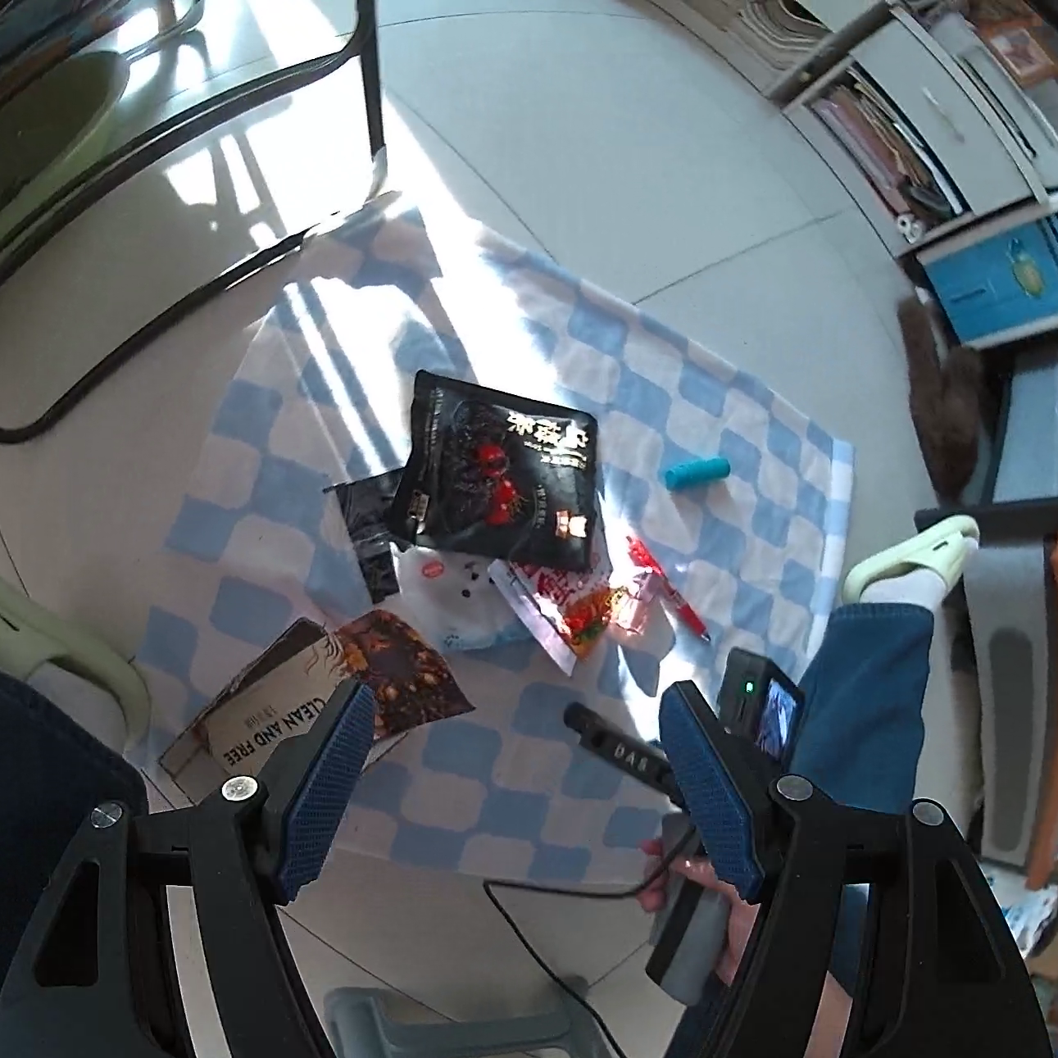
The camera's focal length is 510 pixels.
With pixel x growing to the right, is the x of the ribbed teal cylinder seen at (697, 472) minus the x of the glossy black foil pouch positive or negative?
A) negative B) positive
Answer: B) positive
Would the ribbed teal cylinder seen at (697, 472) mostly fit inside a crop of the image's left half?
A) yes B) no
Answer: B) no
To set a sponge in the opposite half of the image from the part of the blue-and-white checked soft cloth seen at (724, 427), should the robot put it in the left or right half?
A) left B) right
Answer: A) left
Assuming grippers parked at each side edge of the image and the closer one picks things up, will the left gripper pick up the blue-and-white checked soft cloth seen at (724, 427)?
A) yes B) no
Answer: B) no
